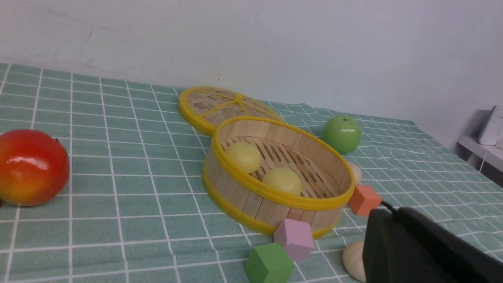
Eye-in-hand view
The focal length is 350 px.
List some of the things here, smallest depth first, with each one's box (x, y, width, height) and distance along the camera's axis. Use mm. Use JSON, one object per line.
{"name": "red apple", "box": [0, 129, 70, 77], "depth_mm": 343}
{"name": "green block", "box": [245, 243, 49, 40], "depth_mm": 363}
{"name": "pink block", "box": [274, 219, 40, 43], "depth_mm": 417}
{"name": "beige ball", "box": [262, 167, 41, 28], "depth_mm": 475}
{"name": "beige ball", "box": [225, 142, 38, 32], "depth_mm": 493}
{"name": "orange block", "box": [348, 185, 34, 31], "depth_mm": 558}
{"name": "round wooden box", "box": [203, 117, 151, 122], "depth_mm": 576}
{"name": "beige ball", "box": [347, 161, 15, 24], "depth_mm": 632}
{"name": "round wooden lid", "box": [178, 87, 105, 49], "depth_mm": 687}

